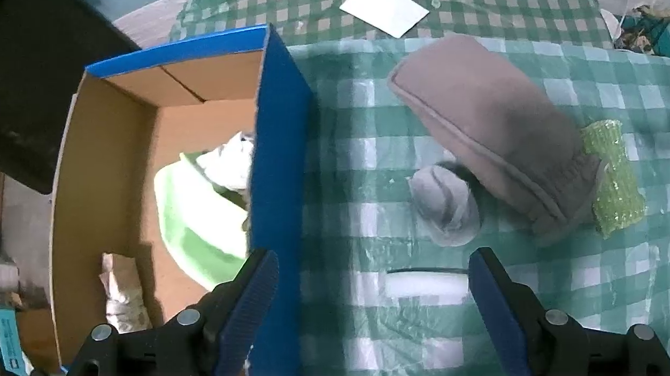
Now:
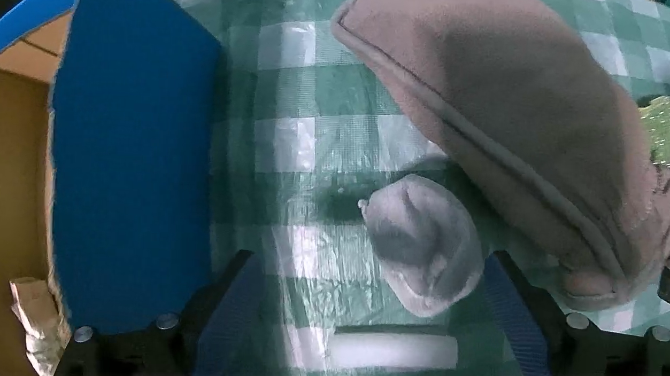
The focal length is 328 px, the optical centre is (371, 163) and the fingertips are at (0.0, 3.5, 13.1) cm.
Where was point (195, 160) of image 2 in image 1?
[299, 165]
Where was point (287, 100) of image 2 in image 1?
[357, 127]
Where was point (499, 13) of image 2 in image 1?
[485, 74]
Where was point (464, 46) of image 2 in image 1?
[466, 95]
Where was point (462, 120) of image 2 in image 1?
[464, 137]
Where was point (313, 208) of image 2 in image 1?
[374, 191]
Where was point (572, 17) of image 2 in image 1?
[538, 70]
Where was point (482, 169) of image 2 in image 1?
[477, 163]
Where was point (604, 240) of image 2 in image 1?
[549, 197]
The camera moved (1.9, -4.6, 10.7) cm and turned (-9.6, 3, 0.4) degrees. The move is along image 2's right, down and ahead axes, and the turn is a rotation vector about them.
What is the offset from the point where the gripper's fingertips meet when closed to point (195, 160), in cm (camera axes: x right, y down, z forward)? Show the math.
In image 1: (299, 165)
Lens distortion: too large to triangulate
Depth ≈ 15.7 cm
Right of the camera ≈ -9.3 cm
Down from the camera ≈ -0.2 cm
Offset = (right, down, depth) - fingertips = (-9.3, -0.2, 15.7) - (0.0, 3.5, 13.1) = (-9.3, -3.7, 2.6) cm
Between the fingers? no
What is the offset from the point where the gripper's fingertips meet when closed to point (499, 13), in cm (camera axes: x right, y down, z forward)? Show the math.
In image 1: (485, 74)
Lens distortion: too large to triangulate
Depth ≈ 13.7 cm
Right of the camera ≈ 6.2 cm
Down from the camera ≈ -7.2 cm
Offset = (right, down, depth) - fingertips = (6.2, -7.2, 13.7) - (0.0, 3.5, 13.1) = (6.2, -10.7, 0.6) cm
Between the fingers? no
